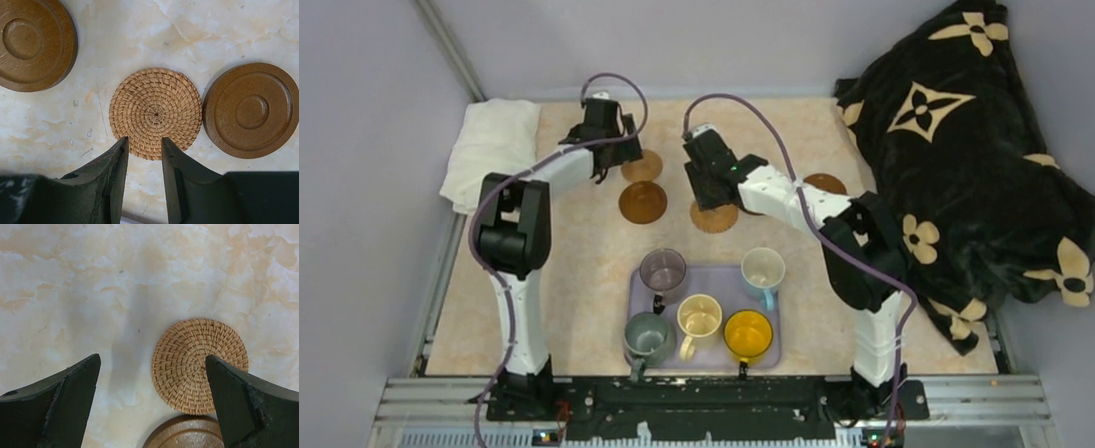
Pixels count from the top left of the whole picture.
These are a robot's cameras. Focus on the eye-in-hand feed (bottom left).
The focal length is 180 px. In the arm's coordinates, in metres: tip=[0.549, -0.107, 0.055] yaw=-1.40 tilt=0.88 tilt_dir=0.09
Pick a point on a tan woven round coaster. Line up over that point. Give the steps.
Tan woven round coaster: at (199, 366)
Where the gripper would land: (150, 356)
Offset right in the picture ≈ 0.049 m
Offset up in the picture ≈ -0.011 m
Picture right, in the arm's axes = (cos(yaw), sin(yaw)) = (cos(-1.40), sin(-1.40)) = (0.170, -0.985)
Picture up, in the arm's axes = (-sin(yaw), cos(yaw)) = (0.985, 0.170)
Move = offset right × picture right + offset up × picture up = 0.049 × (0.170, -0.985) + (-0.011) × (0.985, 0.170) = (-0.003, -0.050) m
Target = tip + move = (0.549, -0.107) + (-0.003, -0.050) = (0.546, -0.157) m
Distance to move = √((-0.003)² + (-0.050)²) = 0.050 m
Lined up before moving (within 0.02 m)? 0.050 ≥ 0.02, so no
